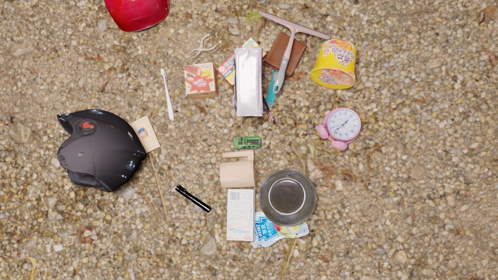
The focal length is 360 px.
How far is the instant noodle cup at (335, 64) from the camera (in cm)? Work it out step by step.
Opposite edges: (335, 38), (335, 89)
Physical size ≈ 15.6 cm
Size in the image = 89 - 38 = 51 px
Depth = focal length * physical size / size in the image = 360 * 15.6 / 51 = 110.1 cm
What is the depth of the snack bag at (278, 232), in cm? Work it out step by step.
Opposite edges: (254, 230), (309, 230)
Physical size ≈ 16.8 cm
Size in the image = 309 - 254 = 55 px
Depth = focal length * physical size / size in the image = 360 * 16.8 / 55 = 110.0 cm
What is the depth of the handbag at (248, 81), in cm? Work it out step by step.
Opposite edges: (248, 48), (248, 116)
Physical size ≈ 20.6 cm
Size in the image = 116 - 48 = 68 px
Depth = focal length * physical size / size in the image = 360 * 20.6 / 68 = 109.1 cm
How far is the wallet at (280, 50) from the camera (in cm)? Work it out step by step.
Opposite edges: (294, 39), (277, 70)
Physical size ≈ 11.6 cm
Size in the image = sqrt((294 - 277)^2 + (70 - 39)^2) = 35 px
Depth = focal length * physical size / size in the image = 360 * 11.6 / 35 = 119.3 cm
